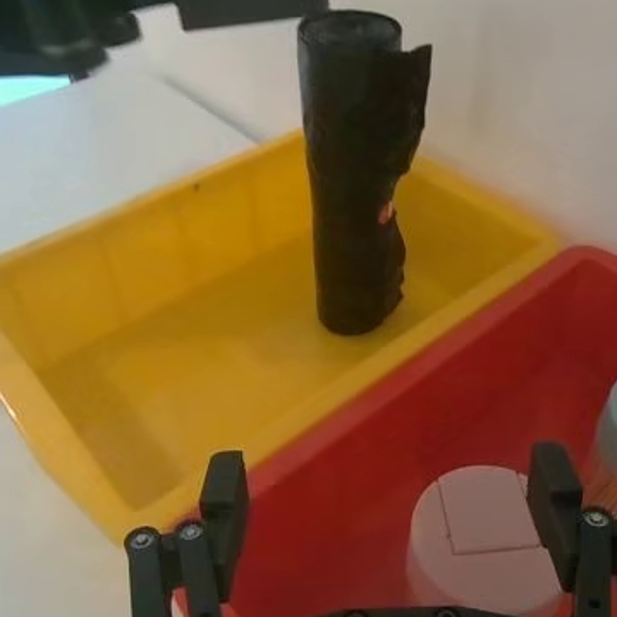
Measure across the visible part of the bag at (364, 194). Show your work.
Actual span ≈ 16.1 cm
Edges: (364, 11), (364, 334)
Apparent span = 334 − 11 = 323 px
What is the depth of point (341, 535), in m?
0.285
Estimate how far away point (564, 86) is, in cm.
31.2
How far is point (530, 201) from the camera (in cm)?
36.0
